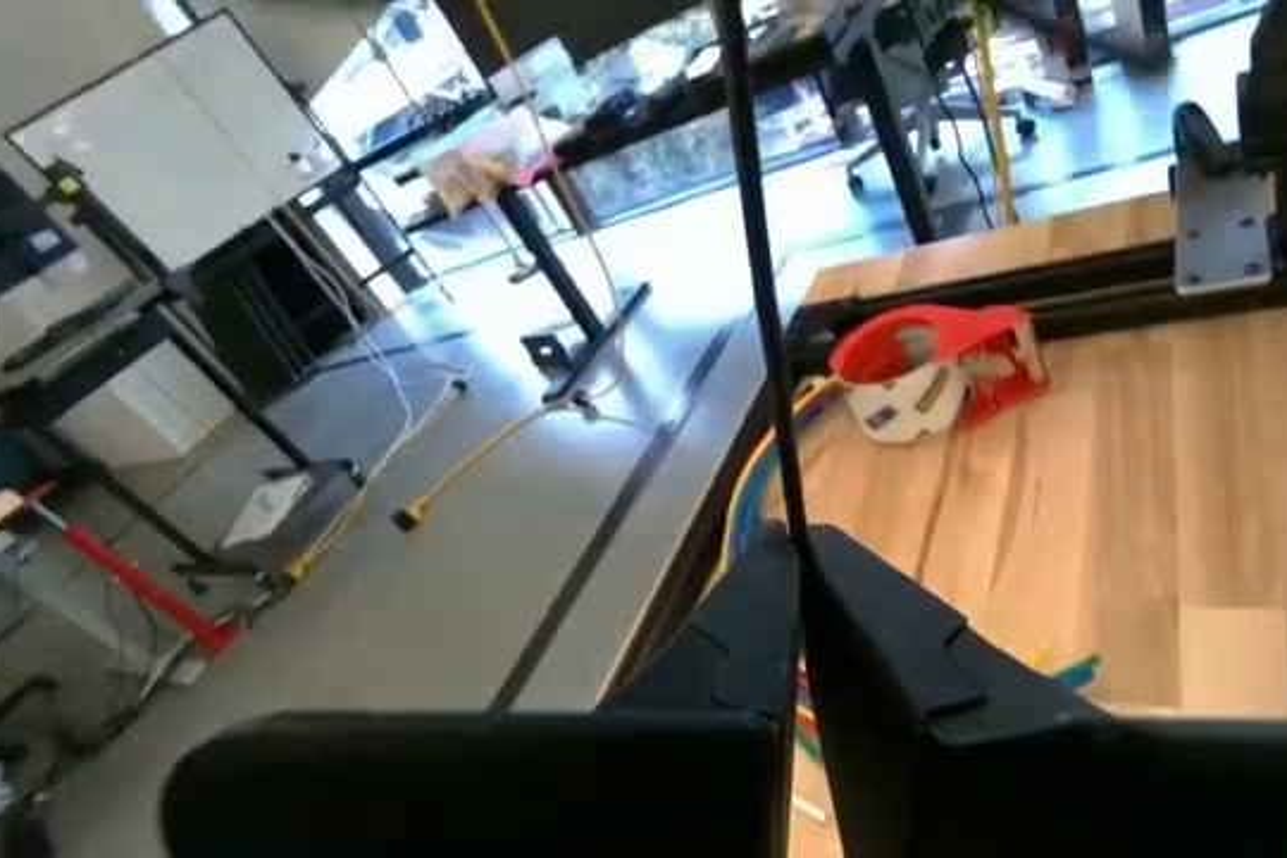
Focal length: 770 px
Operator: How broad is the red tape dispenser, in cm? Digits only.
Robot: 7.8
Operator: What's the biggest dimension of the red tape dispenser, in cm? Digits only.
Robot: 11.6
